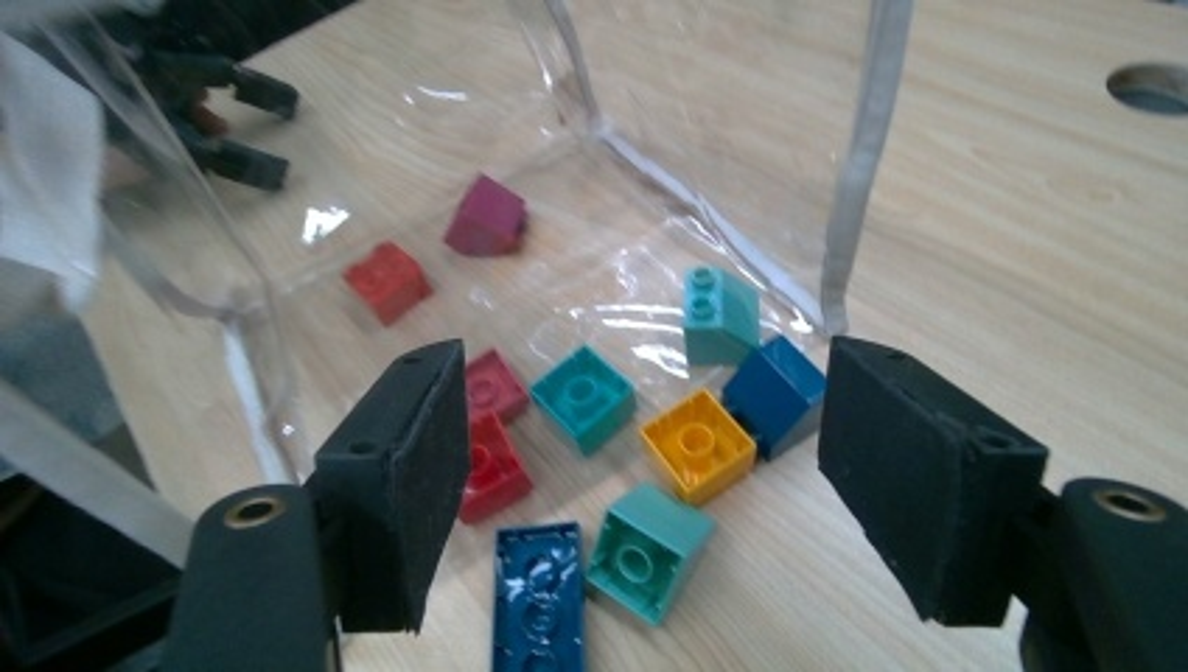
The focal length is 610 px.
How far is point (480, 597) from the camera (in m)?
0.227
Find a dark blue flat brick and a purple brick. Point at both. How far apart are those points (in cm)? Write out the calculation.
Dark blue flat brick: at (539, 595), depth ≈ 21.7 cm
Purple brick: at (486, 217), depth ≈ 31.4 cm
Gap across the image ≈ 15.8 cm
Depth gap = 31.4 - 21.7 = 9.7 cm
Distance = √(gap across the image² + depth gap²) = √(15.8² + 9.7²) = 18.5 cm
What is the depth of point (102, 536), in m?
0.339
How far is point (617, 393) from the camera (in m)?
0.251
